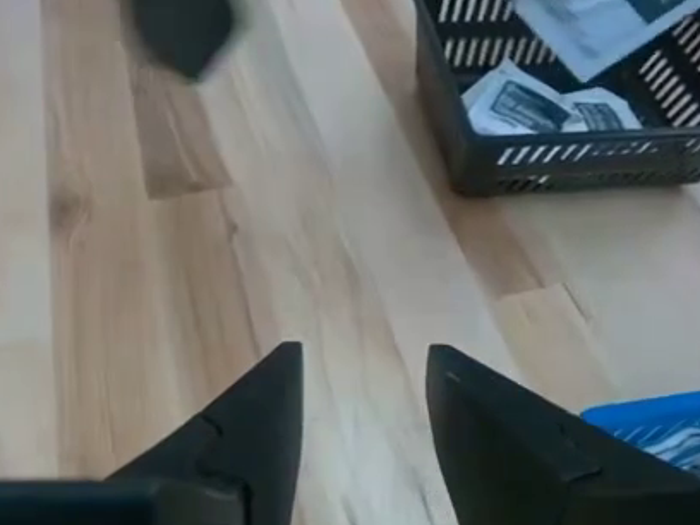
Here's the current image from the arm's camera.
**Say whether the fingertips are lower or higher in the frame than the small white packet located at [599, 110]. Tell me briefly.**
In the frame, the fingertips appear lower than the small white packet located at [599, 110].

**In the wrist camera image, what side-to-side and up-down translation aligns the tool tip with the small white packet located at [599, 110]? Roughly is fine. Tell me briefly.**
Move 0.14 m right and 0.03 m up.

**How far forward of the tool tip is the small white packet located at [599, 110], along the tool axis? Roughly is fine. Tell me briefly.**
0.21 m along the approach axis.

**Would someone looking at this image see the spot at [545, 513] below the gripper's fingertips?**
Yes.

